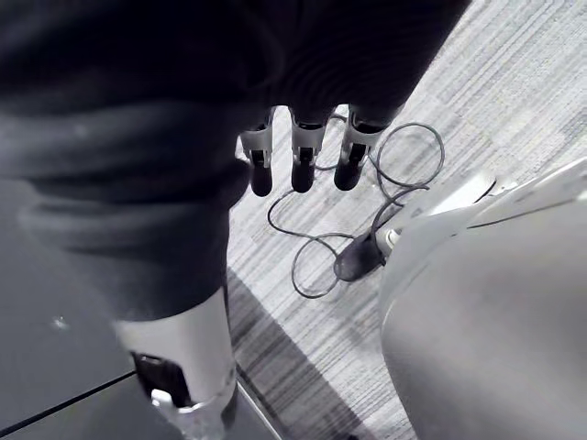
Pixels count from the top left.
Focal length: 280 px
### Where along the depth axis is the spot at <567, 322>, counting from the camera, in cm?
6.3 centimeters

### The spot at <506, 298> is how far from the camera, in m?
0.078 meters

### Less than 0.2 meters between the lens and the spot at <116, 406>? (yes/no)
No

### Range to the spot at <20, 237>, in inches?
12.4 inches

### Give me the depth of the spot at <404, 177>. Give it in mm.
534 millimeters

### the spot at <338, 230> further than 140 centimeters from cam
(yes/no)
No

